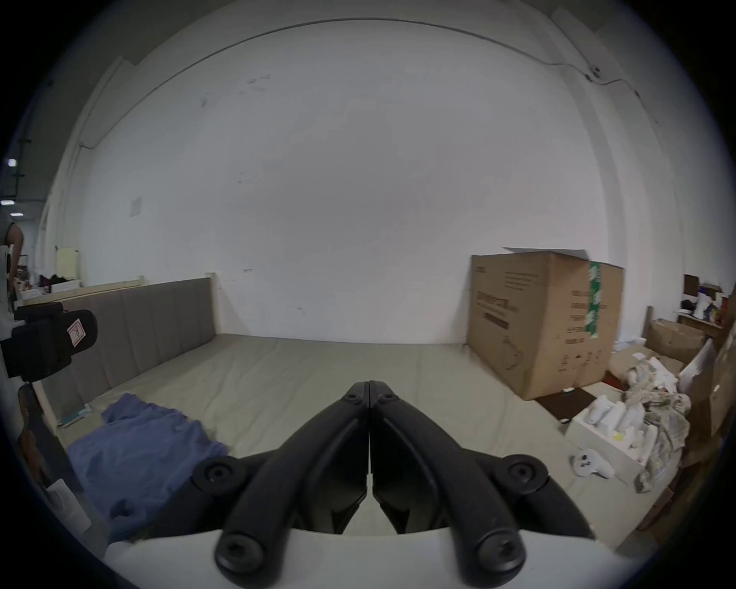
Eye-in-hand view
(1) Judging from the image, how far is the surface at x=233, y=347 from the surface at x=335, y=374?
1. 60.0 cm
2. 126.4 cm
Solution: 1
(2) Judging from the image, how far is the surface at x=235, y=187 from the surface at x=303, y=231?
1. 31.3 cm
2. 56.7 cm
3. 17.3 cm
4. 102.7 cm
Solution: 2
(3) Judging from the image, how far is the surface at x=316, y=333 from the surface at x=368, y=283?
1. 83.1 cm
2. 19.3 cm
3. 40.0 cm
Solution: 3
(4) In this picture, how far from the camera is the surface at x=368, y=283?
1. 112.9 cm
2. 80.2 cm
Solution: 1
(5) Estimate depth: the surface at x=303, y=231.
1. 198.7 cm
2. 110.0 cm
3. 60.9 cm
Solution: 2
